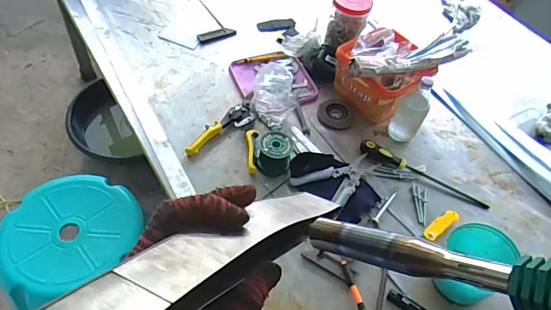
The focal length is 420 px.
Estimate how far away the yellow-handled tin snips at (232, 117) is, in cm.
94.7
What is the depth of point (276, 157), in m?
0.864
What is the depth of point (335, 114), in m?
1.022
